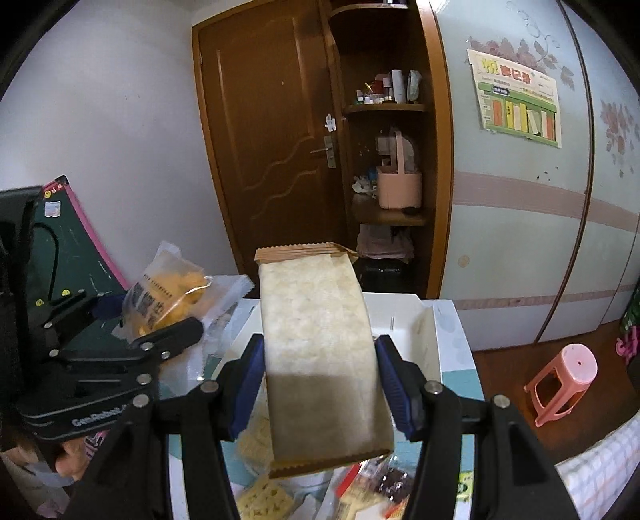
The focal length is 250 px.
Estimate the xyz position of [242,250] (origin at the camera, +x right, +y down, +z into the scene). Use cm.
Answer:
(-58.1, -19.0, 174.9)

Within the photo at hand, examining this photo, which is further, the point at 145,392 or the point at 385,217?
the point at 385,217

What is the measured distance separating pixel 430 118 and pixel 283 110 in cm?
91.6

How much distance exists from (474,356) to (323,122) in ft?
4.974

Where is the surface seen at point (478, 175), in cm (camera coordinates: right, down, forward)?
(52.6, -33.5, 64.0)

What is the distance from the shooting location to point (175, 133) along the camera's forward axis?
103.8cm

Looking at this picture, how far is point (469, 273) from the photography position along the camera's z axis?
84.7cm

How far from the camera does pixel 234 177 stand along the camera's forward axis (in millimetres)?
1446

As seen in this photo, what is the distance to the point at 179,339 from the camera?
4.89 inches

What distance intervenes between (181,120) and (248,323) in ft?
4.504

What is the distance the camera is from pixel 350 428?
0.288 ft

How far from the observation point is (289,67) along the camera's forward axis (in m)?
1.007

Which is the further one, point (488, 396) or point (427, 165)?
point (488, 396)

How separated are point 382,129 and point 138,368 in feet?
4.555

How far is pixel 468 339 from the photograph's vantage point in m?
1.035

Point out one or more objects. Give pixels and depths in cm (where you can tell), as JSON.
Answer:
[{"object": "tan paper snack packet", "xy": [320, 360], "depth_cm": 10.6}, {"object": "pink stool", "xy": [564, 380]}, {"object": "green chalkboard", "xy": [68, 248]}]

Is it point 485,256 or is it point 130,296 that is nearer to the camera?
point 130,296

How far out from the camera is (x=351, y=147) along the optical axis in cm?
122.2
